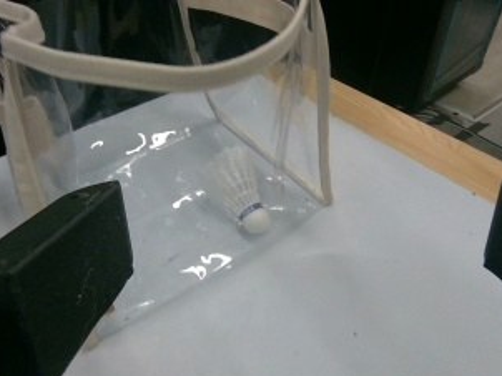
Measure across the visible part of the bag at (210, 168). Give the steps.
Real span ≈ 23.7 cm
Endpoints: (12, 168), (328, 168)
Apparent span = 328 − 12 = 316 px
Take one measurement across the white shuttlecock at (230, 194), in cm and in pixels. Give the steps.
Real span ≈ 4.5 cm
Endpoints: (216, 199), (257, 186)
Apparent span = √((257 − 216)² + (199 − 186)²) = 43 px
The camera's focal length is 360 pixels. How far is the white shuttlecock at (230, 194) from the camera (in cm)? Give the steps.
Depth = focal length × real span ÷ apparent span = 360 × 4.5 ÷ 43 = 37.7 cm
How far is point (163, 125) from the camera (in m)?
0.476
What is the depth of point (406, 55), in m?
1.458
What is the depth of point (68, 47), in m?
0.328
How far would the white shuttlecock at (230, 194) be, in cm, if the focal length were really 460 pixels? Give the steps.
Depth = focal length × real span ÷ apparent span = 460 × 4.5 ÷ 43 = 48.1 cm
